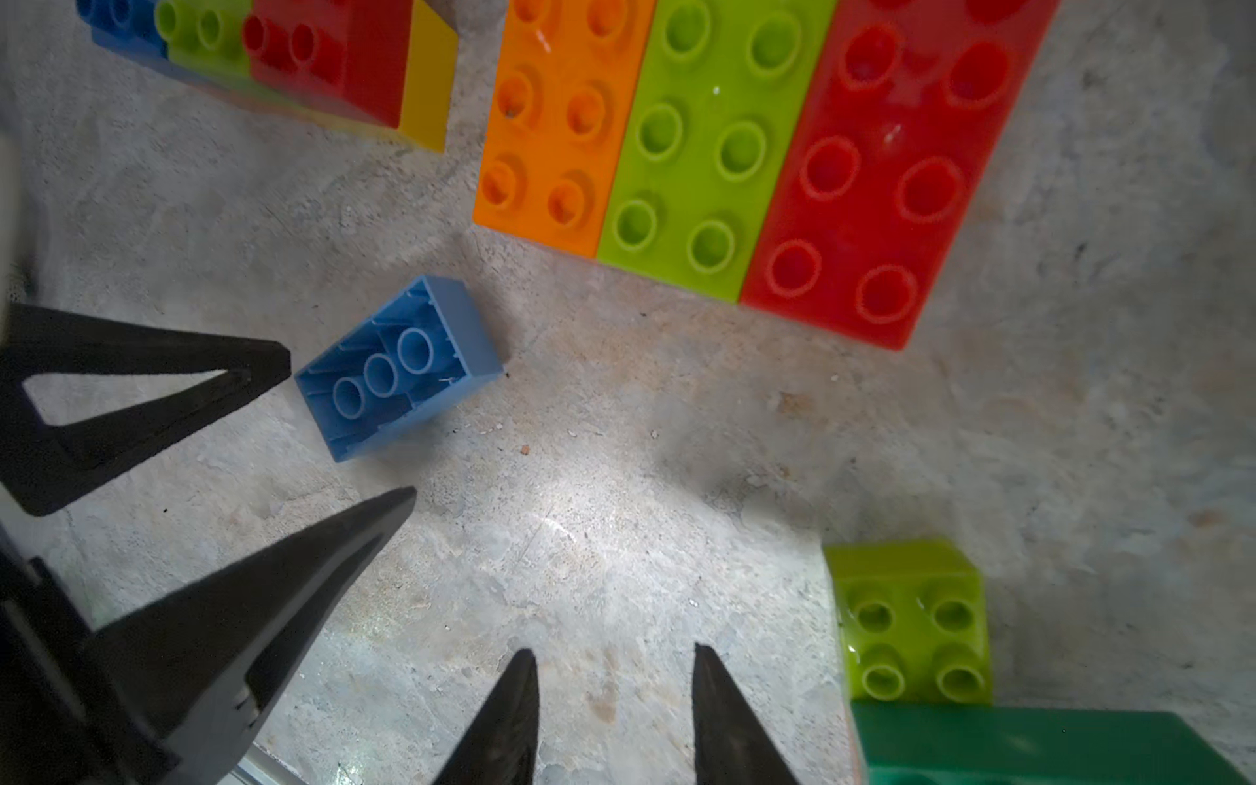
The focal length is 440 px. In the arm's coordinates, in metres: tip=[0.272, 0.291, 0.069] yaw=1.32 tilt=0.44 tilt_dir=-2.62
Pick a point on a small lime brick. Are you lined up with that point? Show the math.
Small lime brick: pixel (910, 626)
Where the gripper would land: (663, 551)
Gap right in the picture ~ 0.066 m
Gap up in the picture ~ -0.001 m
Picture right, in the arm's axes = (cos(yaw), sin(yaw)) = (cos(1.32), sin(1.32)) = (0.248, 0.969)
Picture up, in the arm's axes = (-sin(yaw), cos(yaw)) = (-0.969, 0.248)
Move = gap right * picture right + gap up * picture up = 0.066 * (0.248, 0.969) + (-0.001) * (-0.969, 0.248) = (0.017, 0.064) m
New position = tip + move = (0.272, 0.291) + (0.017, 0.064) = (0.289, 0.355) m
Length of the move = sqrt(0.017**2 + 0.064**2) = 0.066 m
Lined up (within 0.02 m)? 0.066 >= 0.02, so no
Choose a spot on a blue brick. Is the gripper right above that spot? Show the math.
Blue brick: pixel (400, 367)
Where the gripper would land: (663, 551)
Gap right in the picture ~ -0.083 m
Gap up in the picture ~ 0.056 m
Picture right, in the arm's axes = (cos(yaw), sin(yaw)) = (cos(1.32), sin(1.32)) = (0.248, 0.969)
Picture up, in the arm's axes = (-sin(yaw), cos(yaw)) = (-0.969, 0.248)
Move = gap right * picture right + gap up * picture up = -0.083 * (0.248, 0.969) + 0.056 * (-0.969, 0.248) = (-0.075, -0.067) m
New position = tip + move = (0.272, 0.291) + (-0.075, -0.067) = (0.197, 0.224) m
Length of the move = sqrt((-0.075)**2 + (-0.067)**2) = 0.101 m
Lined up (within 0.02 m)? 0.101 >= 0.02, so no
